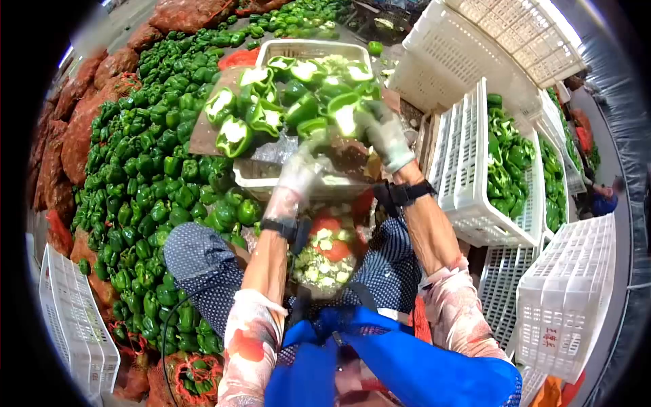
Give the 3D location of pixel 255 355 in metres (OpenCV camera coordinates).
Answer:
(-0.111, 0.183, 0.200)

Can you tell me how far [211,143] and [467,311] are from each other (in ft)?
1.930

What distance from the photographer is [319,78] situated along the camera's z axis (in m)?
0.435

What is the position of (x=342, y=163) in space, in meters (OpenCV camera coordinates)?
(-0.004, -0.104, 0.455)

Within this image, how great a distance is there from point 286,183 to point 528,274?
656mm

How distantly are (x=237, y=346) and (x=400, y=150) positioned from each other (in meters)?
0.362

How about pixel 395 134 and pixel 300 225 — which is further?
pixel 300 225

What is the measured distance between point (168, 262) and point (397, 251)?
491mm

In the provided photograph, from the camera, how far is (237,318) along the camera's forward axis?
237mm

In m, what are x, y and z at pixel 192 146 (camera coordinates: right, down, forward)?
(-0.374, -0.159, 0.397)

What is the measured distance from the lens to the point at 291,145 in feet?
1.425

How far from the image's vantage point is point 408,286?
1.479 ft

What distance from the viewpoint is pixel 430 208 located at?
0.994ft

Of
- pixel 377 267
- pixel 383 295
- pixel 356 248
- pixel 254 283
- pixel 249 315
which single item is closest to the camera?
pixel 249 315

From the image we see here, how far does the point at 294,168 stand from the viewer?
0.347 m

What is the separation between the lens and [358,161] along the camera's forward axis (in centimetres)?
46.1

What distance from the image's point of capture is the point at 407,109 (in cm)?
92.2

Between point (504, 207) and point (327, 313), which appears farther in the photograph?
point (504, 207)

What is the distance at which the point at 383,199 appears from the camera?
1.216ft

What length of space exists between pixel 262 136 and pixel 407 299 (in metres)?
0.495

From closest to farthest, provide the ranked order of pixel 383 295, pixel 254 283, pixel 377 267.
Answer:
pixel 254 283
pixel 383 295
pixel 377 267

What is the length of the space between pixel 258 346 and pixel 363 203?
0.578m

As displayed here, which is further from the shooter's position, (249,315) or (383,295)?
(383,295)
